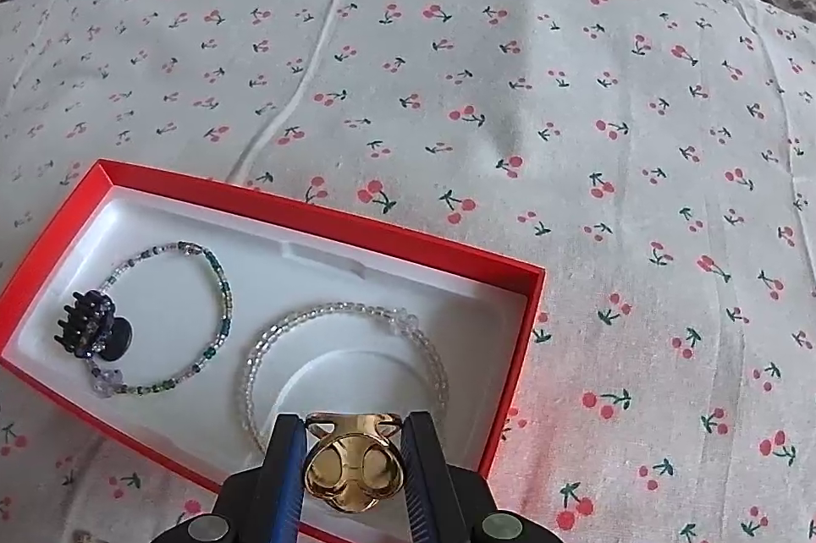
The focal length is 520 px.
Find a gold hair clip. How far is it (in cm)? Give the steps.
Pixel: (354, 468)
Edges: (353, 513), (354, 414)
Apparent span = sqrt((354 - 353)^2 + (513 - 414)^2) = 99 px
True span: about 2.4 cm
Depth = focal length * true span / apparent span = 520 * 2.4 / 99 = 12.6 cm
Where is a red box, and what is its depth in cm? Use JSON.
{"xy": [510, 370], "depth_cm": 13.6}
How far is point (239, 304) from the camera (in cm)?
17.4
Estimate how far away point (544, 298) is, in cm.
19.4
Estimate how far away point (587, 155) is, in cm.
23.3
